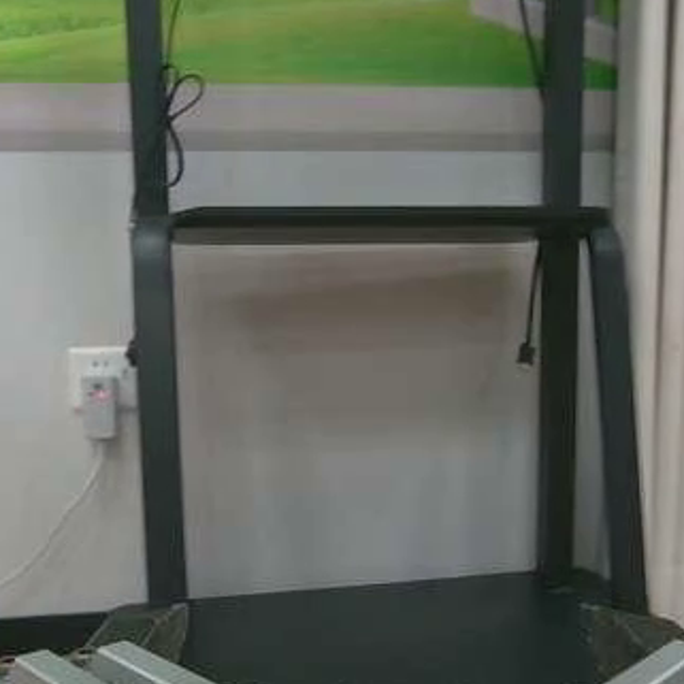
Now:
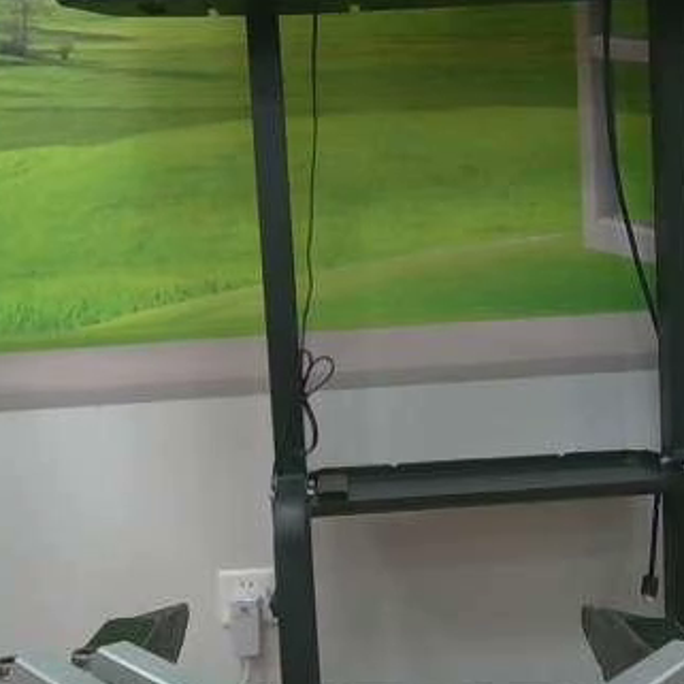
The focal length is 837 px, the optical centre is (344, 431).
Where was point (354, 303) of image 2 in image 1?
[226, 54]
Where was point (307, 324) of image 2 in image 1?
[174, 74]
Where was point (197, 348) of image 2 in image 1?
[46, 92]
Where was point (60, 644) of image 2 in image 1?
out of view
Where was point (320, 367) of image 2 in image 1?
[187, 123]
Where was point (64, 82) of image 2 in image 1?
out of view
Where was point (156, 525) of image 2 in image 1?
out of view
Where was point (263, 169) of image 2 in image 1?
out of view
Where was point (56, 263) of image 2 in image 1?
out of view
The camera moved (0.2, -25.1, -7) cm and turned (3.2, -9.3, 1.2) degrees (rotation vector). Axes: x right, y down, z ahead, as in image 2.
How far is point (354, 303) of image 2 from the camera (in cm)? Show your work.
Match in image 1: (226, 54)
Lens distortion: small
With the camera's turn undone = (226, 54) rotated by (-3.2, 9.3, -1.2) degrees = (357, 113)
Parallax in y = 113 − 303 = -190 px
Pixels from centre = 113 − 431 = -318 px
Depth = (focal length × move down − pixels from centre × move ahead) ÷ parallax = (837 × (-25.1) − (-318) × (-7)) ÷ (-190) = (-21008.7 − 2226) ÷ (-190) = -23234.7 ÷ (-190) = 122.3 cm
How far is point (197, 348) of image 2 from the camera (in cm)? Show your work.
Match in image 1: (46, 92)
Lens distortion: small
With the camera's turn undone = (46, 92) rotated by (-3.2, 9.3, -1.2) degrees = (190, 163)
Parallax in y = 163 − 348 = -185 px
Pixels from centre = 163 − 431 = -268 px
Depth = (focal length × move down − pixels from centre × move ahead) ÷ parallax = (837 × (-25.1) − (-268) × (-7)) ÷ (-185) = (-21008.7 − 1876) ÷ (-185) = -22884.7 ÷ (-185) = 123.7 cm
